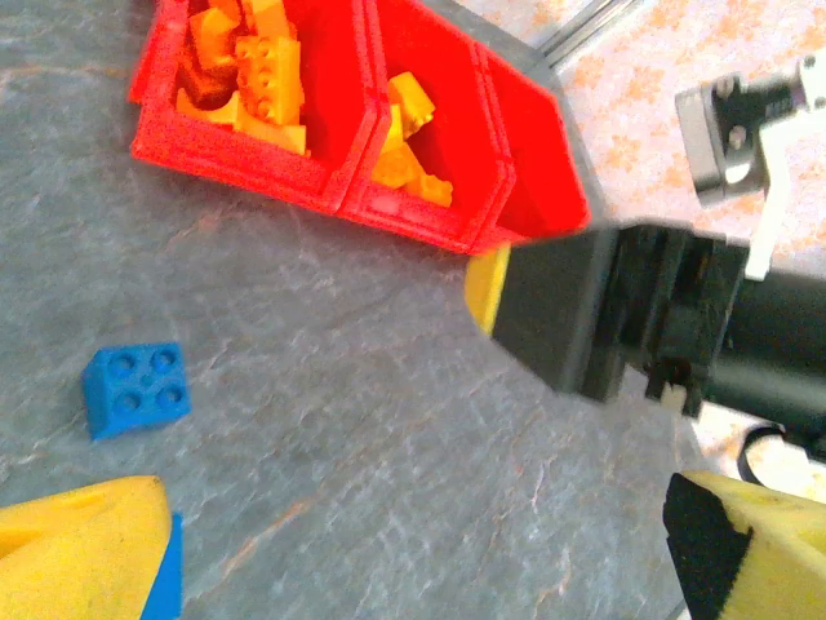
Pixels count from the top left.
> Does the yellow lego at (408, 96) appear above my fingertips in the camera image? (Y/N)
Y.
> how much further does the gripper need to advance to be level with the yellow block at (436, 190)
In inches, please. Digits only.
12.9
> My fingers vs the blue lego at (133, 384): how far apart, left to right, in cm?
left: 11.3
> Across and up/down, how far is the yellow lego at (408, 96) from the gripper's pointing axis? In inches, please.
left: 0.2, up: 2.0
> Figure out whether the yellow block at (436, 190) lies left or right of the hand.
right
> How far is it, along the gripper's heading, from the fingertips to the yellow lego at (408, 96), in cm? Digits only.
38.0
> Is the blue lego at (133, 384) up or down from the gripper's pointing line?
down
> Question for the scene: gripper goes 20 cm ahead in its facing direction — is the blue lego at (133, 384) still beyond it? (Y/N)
N.
